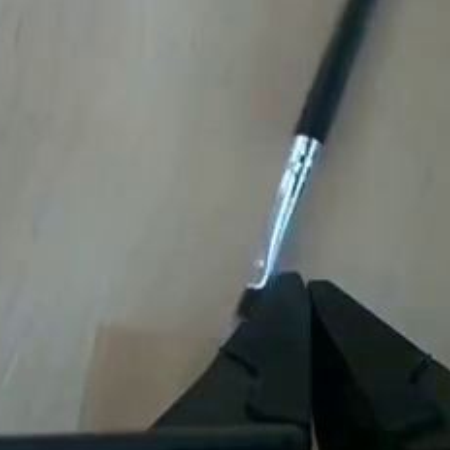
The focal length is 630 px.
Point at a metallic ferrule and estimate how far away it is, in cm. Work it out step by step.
Pixel: (303, 152)
Edges: (254, 287), (309, 138)
Apparent span = √((309 − 254)² + (287 − 138)²) = 159 px
Real span ≈ 3.2 cm
Distance = focal length × real span / apparent span = 630 × 3.2 / 159 = 12.7 cm
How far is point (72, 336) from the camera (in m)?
0.114
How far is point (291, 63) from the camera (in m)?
0.138
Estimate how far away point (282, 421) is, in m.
0.061
